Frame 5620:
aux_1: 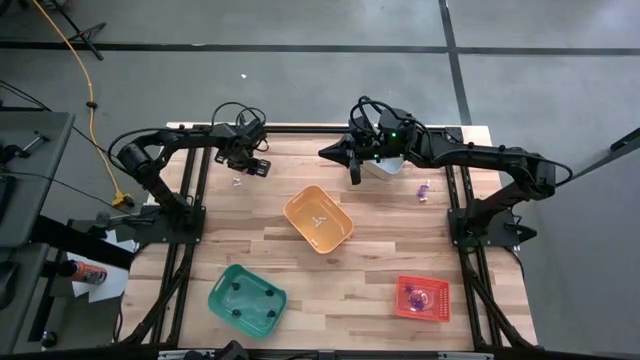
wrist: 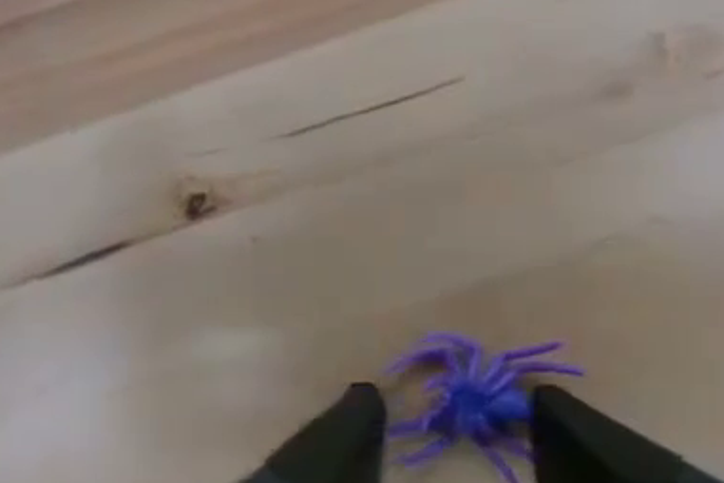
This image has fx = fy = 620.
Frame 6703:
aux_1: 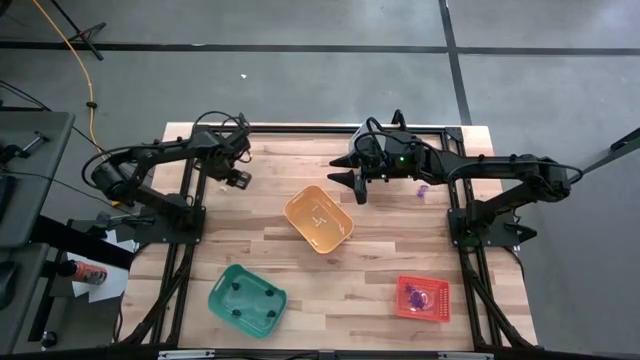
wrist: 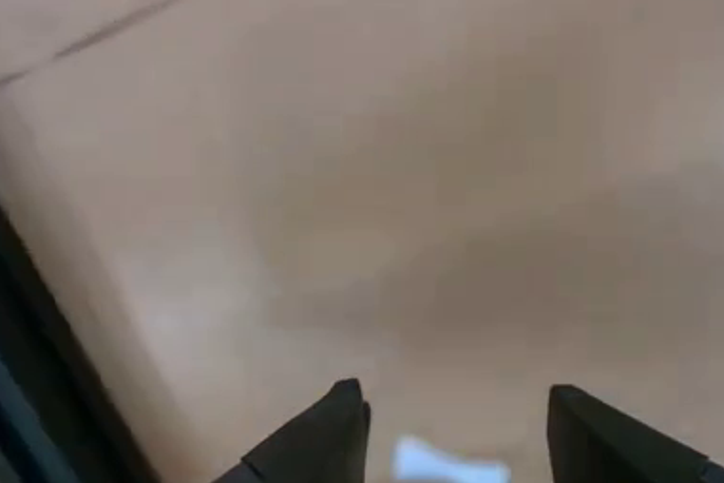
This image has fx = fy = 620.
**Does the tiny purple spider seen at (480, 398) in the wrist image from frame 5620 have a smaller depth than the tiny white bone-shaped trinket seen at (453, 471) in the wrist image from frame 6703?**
yes

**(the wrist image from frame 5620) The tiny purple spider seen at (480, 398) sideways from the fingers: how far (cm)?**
0.2 cm right

